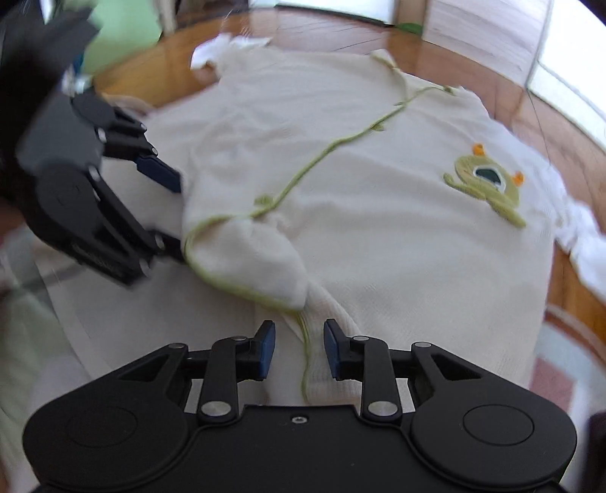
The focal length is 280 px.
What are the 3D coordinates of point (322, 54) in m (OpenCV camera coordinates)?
(0.052, -0.426, 0.456)

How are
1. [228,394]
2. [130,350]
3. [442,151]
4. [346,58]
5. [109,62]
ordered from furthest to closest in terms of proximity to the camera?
[109,62] → [346,58] → [442,151] → [130,350] → [228,394]

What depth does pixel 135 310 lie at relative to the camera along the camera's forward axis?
19.2cm

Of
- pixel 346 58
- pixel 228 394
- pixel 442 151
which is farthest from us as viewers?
pixel 346 58

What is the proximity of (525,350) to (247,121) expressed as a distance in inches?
14.88

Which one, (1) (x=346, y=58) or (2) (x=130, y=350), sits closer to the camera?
(2) (x=130, y=350)

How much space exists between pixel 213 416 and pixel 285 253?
122 mm

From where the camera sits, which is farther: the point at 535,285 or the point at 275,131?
the point at 275,131

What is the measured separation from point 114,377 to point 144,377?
0.041ft

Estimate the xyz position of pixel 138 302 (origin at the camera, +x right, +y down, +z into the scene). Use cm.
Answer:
(-12.3, 2.9, 19.5)

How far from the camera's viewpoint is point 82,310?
190 millimetres

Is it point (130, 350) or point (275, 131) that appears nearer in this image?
point (130, 350)

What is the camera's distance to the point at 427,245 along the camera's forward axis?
218mm

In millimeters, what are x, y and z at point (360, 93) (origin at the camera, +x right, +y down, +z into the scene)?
(99, -266, 374)

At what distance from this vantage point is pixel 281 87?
0.381 metres

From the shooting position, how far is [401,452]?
0.043 meters

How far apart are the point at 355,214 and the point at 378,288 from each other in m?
0.070

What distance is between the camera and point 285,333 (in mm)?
157

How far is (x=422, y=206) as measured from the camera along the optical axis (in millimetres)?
242

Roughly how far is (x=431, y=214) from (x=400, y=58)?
616 millimetres

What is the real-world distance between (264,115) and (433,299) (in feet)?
0.962

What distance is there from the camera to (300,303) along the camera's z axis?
0.156 metres

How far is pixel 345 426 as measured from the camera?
5.3cm
